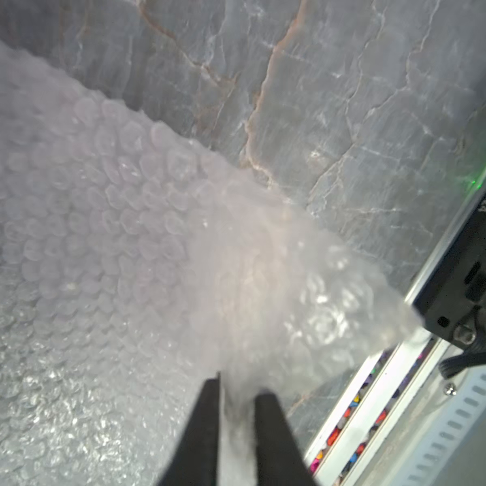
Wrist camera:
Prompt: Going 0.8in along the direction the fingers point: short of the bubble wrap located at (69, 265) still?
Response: Yep.

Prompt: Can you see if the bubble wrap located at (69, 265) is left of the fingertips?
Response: Yep.

